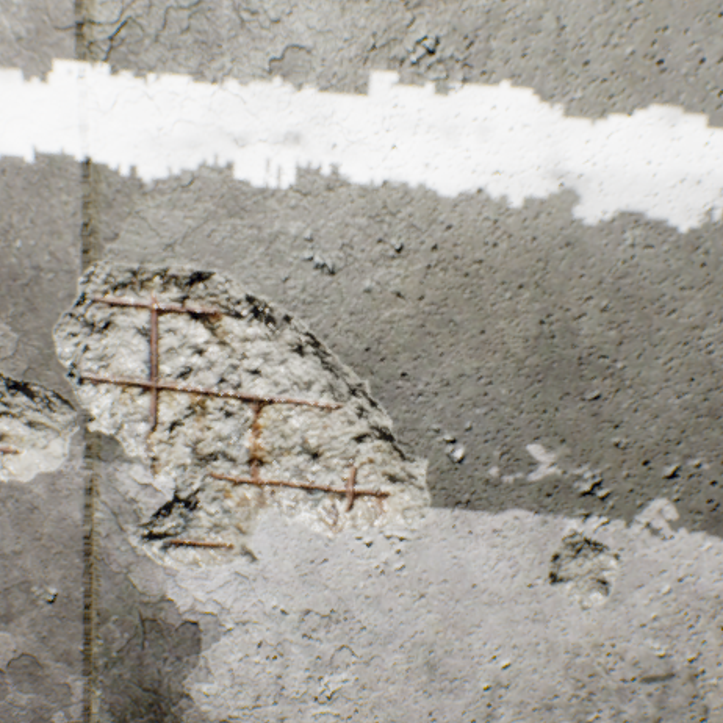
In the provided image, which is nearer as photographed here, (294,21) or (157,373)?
(294,21)

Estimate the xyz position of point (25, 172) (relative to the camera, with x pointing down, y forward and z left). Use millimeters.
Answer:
(-269, 706, 481)

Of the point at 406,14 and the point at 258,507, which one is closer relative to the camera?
the point at 406,14

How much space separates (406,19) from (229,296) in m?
0.43

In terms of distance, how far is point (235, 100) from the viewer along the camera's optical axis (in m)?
0.68

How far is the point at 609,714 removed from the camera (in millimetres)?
819

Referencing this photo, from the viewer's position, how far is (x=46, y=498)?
788 millimetres

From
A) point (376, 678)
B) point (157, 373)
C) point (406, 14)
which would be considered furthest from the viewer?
point (376, 678)

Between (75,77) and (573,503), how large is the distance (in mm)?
940

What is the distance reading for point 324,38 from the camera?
0.66 metres

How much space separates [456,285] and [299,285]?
225mm

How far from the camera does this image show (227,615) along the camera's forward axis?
809mm

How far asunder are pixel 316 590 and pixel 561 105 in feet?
2.60

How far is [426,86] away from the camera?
2.20 feet

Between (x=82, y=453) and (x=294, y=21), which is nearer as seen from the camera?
(x=294, y=21)

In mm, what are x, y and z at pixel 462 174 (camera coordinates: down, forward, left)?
(-256, 694, -137)

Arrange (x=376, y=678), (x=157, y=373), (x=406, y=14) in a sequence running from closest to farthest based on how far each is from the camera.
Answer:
(x=406, y=14) < (x=157, y=373) < (x=376, y=678)

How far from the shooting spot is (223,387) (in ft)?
2.47

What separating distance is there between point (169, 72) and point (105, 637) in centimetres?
88

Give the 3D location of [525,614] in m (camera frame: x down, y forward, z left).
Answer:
(0.40, 0.80, -0.26)

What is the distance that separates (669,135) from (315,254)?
496mm

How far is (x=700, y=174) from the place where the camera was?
2.25ft

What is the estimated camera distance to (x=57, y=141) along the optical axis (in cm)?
70
